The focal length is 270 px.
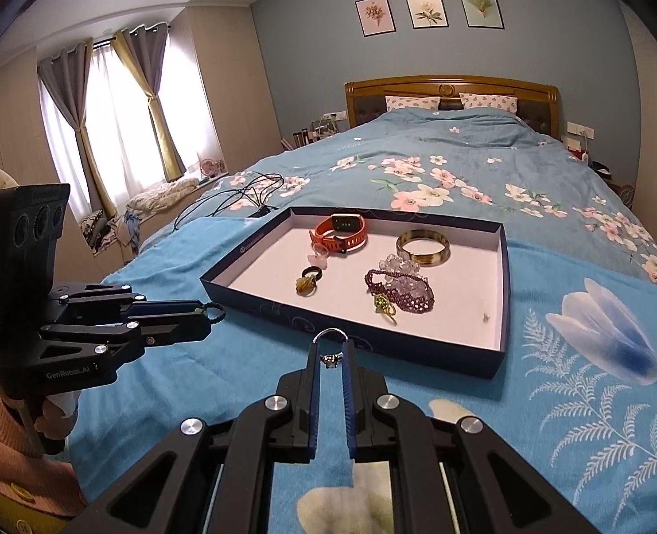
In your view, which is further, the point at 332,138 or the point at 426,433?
the point at 332,138

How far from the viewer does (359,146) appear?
3.438 feet

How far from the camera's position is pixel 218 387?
0.638 feet

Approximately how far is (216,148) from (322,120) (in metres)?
1.06

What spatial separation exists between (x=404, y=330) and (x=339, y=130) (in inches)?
101.78

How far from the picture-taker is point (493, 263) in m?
0.26

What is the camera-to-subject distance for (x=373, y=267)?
288 millimetres

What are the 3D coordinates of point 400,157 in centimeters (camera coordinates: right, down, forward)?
(23.0, -35.5, 81.1)

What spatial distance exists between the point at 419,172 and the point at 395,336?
2.070ft

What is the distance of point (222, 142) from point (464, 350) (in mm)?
2667

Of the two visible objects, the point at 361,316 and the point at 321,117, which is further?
the point at 321,117

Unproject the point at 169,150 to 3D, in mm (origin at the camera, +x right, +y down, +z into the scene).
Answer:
(-1478, -1116, 2056)

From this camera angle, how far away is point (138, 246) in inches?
69.22

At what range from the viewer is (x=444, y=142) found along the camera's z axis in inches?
43.90

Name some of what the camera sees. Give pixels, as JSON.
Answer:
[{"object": "small stone", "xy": [330, 354]}]

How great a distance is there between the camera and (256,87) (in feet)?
7.73

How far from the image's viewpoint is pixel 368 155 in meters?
0.89

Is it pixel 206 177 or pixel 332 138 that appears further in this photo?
pixel 206 177
